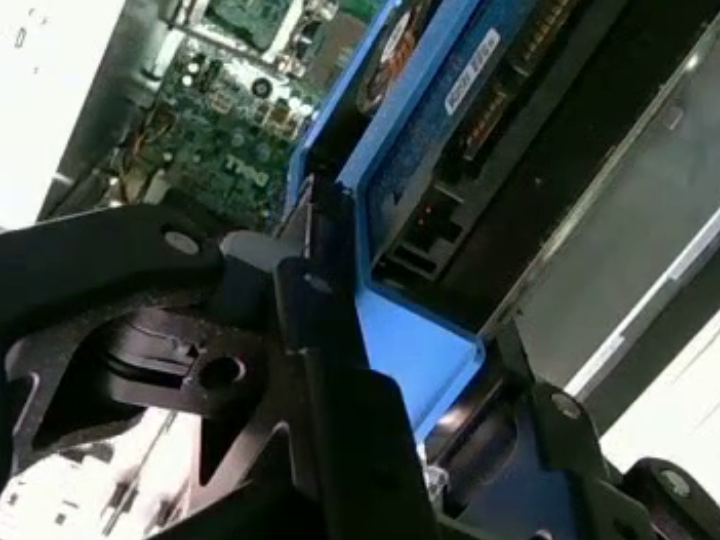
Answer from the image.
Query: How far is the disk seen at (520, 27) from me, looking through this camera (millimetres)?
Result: 127 mm
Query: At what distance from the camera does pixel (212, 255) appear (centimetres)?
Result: 11 cm
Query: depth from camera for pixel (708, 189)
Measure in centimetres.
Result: 36 cm
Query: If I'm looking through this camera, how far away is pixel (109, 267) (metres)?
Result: 0.10 m
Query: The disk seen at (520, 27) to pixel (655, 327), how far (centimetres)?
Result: 24 cm
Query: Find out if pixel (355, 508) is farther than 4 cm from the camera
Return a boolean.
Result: true
